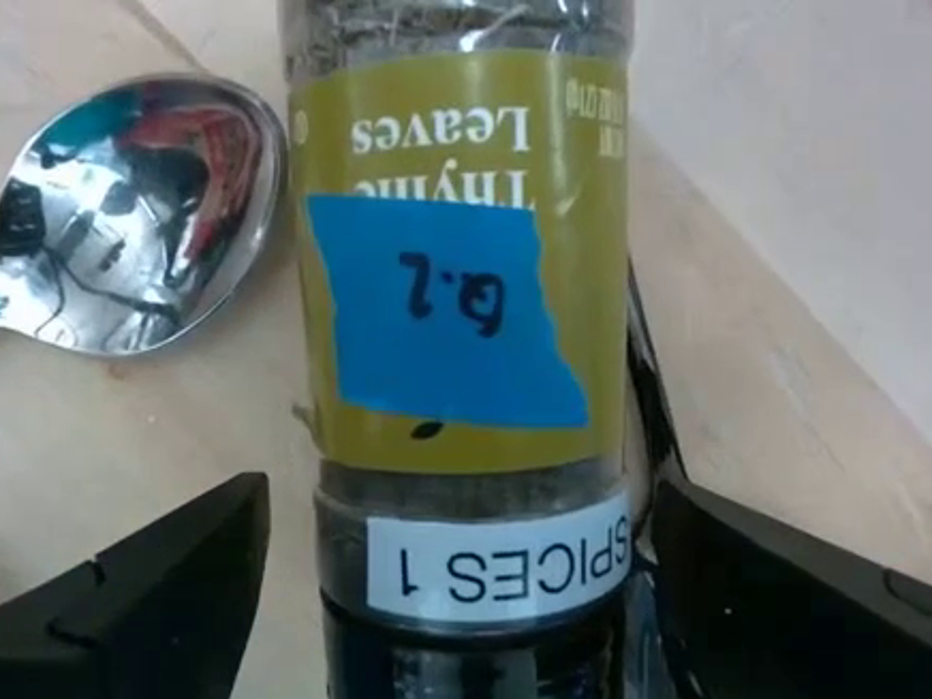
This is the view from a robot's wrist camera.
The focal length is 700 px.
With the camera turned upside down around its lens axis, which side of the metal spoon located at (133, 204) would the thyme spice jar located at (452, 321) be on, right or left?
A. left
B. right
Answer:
A
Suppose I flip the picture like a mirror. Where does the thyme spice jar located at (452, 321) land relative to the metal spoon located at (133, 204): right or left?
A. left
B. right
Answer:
A
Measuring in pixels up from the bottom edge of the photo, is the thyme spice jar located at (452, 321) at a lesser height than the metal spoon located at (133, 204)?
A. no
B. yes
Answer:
B
